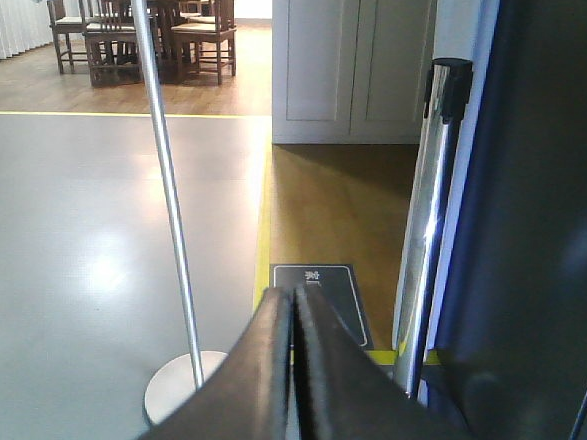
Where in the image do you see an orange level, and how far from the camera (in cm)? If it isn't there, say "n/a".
n/a
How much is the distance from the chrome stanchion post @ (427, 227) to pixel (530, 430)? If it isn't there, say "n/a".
39.3 centimetres
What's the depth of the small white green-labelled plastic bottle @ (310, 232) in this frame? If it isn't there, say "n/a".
n/a
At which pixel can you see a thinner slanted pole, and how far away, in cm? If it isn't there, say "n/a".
(168, 186), 96.0 centimetres
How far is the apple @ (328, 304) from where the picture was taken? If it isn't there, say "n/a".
n/a
